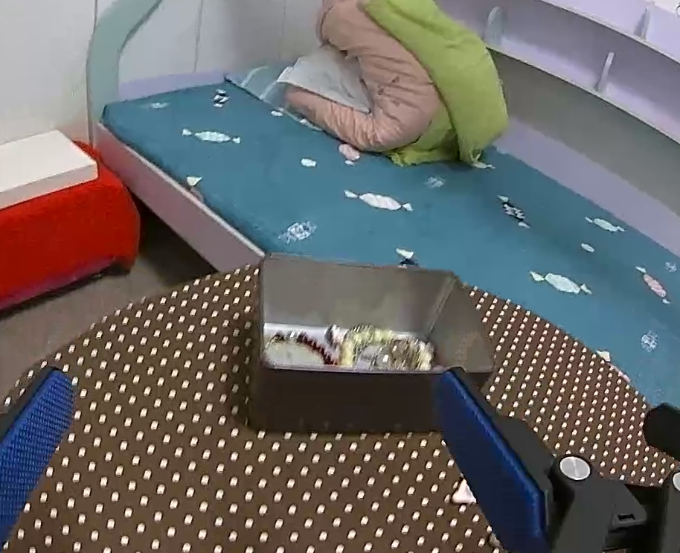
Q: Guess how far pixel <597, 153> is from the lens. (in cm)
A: 144.1 cm
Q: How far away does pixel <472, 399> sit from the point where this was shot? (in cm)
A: 10.3 cm
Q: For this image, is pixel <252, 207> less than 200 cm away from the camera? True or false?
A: true
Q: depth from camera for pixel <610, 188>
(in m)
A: 1.460 m
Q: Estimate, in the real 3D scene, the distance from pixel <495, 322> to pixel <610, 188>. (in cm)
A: 141.0 cm
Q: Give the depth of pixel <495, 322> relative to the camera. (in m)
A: 0.407 m
